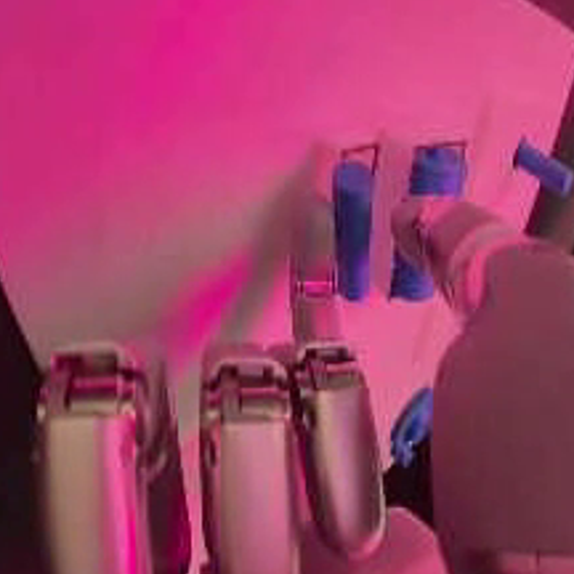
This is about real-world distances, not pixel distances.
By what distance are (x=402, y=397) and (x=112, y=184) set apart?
27.4 centimetres

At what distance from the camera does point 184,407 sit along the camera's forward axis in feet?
0.500

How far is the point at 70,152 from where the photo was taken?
0.297ft

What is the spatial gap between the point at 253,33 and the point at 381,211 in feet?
0.264

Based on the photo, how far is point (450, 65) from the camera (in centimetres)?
15.2

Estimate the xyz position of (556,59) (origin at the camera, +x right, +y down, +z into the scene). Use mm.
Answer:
(201, -151, 206)

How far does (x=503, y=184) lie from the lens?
227mm

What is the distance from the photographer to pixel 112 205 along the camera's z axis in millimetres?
104

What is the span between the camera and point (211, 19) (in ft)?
0.314

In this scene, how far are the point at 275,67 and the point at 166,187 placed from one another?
1.83 inches

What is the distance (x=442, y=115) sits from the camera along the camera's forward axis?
16.5 cm

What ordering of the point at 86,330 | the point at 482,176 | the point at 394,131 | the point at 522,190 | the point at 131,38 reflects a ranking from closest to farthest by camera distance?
the point at 131,38 < the point at 86,330 < the point at 394,131 < the point at 482,176 < the point at 522,190

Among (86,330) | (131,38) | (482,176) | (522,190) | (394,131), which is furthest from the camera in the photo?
(522,190)

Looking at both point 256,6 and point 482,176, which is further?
point 482,176

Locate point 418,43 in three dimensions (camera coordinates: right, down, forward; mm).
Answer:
(53, -87, 137)

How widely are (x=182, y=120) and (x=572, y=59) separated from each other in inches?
12.56

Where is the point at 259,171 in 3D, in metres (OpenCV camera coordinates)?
(-0.011, -0.033, 0.127)

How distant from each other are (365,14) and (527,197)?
245 millimetres

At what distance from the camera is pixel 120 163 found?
0.100 m

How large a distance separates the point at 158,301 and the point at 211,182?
0.038m

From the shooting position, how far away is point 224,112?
11.1 centimetres

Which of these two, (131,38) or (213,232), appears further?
(213,232)

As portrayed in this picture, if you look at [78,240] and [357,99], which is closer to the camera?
[78,240]
